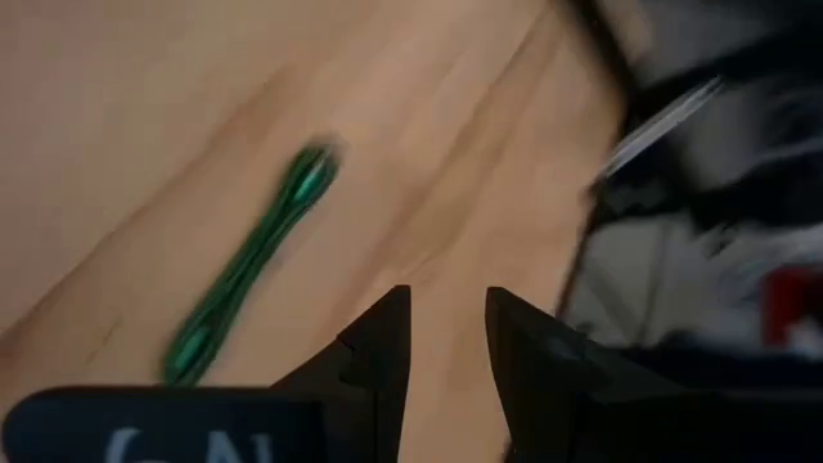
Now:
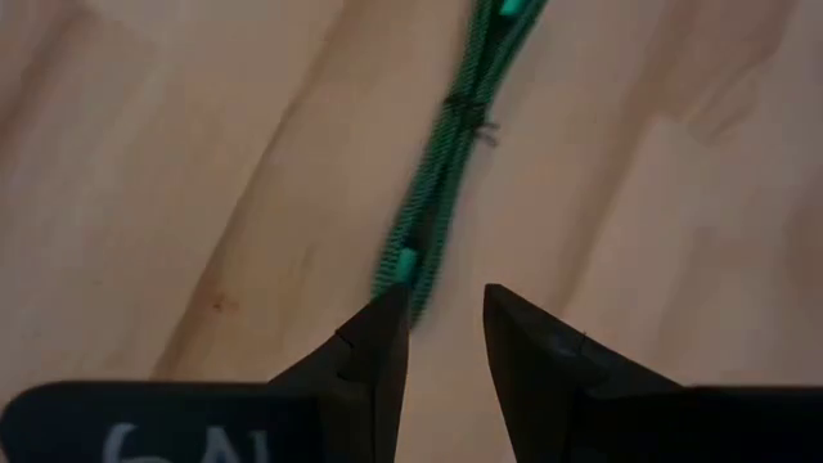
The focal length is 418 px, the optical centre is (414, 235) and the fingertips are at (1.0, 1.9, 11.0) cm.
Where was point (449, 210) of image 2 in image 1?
[238, 305]
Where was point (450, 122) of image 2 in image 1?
[253, 246]
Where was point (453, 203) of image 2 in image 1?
[242, 301]
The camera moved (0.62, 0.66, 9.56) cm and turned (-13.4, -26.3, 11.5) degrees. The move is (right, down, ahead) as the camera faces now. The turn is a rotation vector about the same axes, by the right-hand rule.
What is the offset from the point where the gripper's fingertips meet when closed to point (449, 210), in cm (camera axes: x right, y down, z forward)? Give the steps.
Same point in image 1: (238, 305)
Lens distortion: small, but the point shifts too little to triangulate reliably
Estimated depth ≈ 15.9 cm
Right of the camera = (x - centre x) × depth / focal length = (449 - 414) × 15.9 / 418 = 1.3 cm
Down from the camera = (y - centre y) × depth / focal length = (210 - 235) × 15.9 / 418 = -1.0 cm
From the fingertips = (right, down, depth) - fingertips = (1.3, -1.0, 15.9) - (1.0, 1.9, 11.0) = (0.3, -2.9, 4.9) cm
Would the fingertips close on that exact spot? no
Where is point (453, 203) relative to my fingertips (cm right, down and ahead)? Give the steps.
Same point in image 1: (242, 301)
Lens distortion: small
Corrected for the turn = (242, 301) rotated by (13.4, 26.3, -11.5) degrees = (449, 212)
Shift in y = 212 - 203 = 9 px, too small to triangulate
Estimated depth ≈ 16.0 cm
Right of the camera = (x - centre x) × depth / focal length = (453 - 414) × 16.0 / 418 = 1.5 cm
Down from the camera = (y - centre y) × depth / focal length = (203 - 235) × 16.0 / 418 = -1.2 cm
From the fingertips = (right, down, depth) - fingertips = (1.5, -1.2, 16.0) - (1.0, 1.9, 11.0) = (0.5, -3.1, 5.0) cm
Would the fingertips close on that exact spot? no
